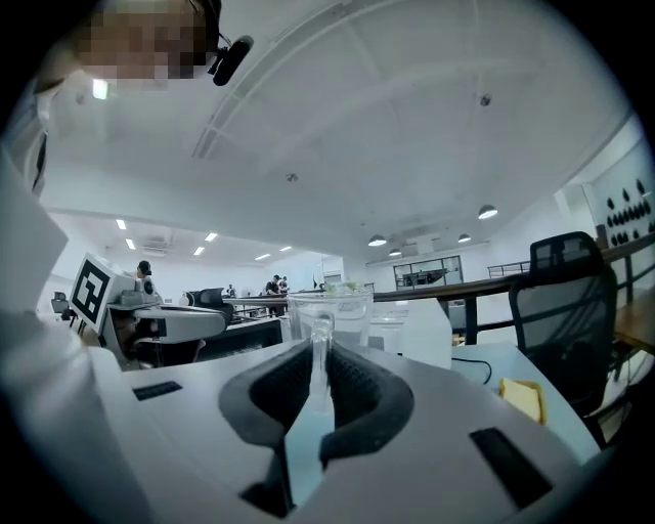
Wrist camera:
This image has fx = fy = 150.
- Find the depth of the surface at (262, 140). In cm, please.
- The camera is 200.3 cm from the surface at (262, 140).
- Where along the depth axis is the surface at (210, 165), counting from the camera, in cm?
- Around 194.4 cm.
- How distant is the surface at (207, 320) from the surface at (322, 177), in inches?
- It comes to 135.0 in.
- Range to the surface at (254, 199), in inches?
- The surface at (254, 199) sits about 105.6 in away.
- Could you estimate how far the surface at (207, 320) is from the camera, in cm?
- Maybe 13.8 cm.
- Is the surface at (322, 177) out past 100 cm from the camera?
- yes
